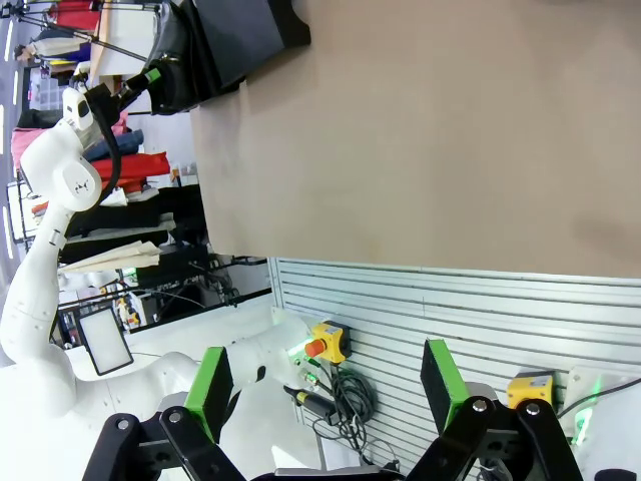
Let me know the depth of the spot at pixel column 611, row 329. [inches] Use a full sentence.
=> The spot at pixel column 611, row 329 appears at a camera distance of 15.8 in.
Tell me how far into the scene the spot at pixel column 478, row 247 sits, measured from the camera. [inches] Use a full sentence.
=> The spot at pixel column 478, row 247 lies at roughly 16.5 in from the camera.
Which of the spot at pixel column 155, row 189 or the spot at pixel column 545, row 312 is the shorter distance from the camera? Use a full sentence.
=> Out of the spot at pixel column 155, row 189 and the spot at pixel column 545, row 312, closest to the camera is the spot at pixel column 545, row 312.
At what distance from the camera does the spot at pixel column 267, row 57 appear? [inches] Use a full sentence.
=> The distance from the camera to the spot at pixel column 267, row 57 is 21.5 in.
Which has more distance from the camera: the spot at pixel column 445, row 451 or the spot at pixel column 582, row 338? Use a full sentence.
=> Between the spot at pixel column 582, row 338 and the spot at pixel column 445, row 451, the greater distance from the camera belongs to the spot at pixel column 582, row 338.
Quick check: how far is the spot at pixel column 267, row 57 from the spot at pixel column 582, row 338? [inches] Use a full sentence.
=> The estimated distance from the spot at pixel column 582, row 338 to the spot at pixel column 267, row 57 is 26.6 in.
How distant is the spot at pixel column 445, row 451 from the spot at pixel column 478, row 247? [inches] Use a full sentence.
=> distance from the spot at pixel column 478, row 247 to the spot at pixel column 445, row 451 is roughly 14.7 in
Measure the spot at pixel column 545, row 312 to the spot at pixel column 155, row 189, straight line. [inches] Use a full sentence.
=> The spot at pixel column 545, row 312 and the spot at pixel column 155, row 189 sit about 78.0 in from each other.
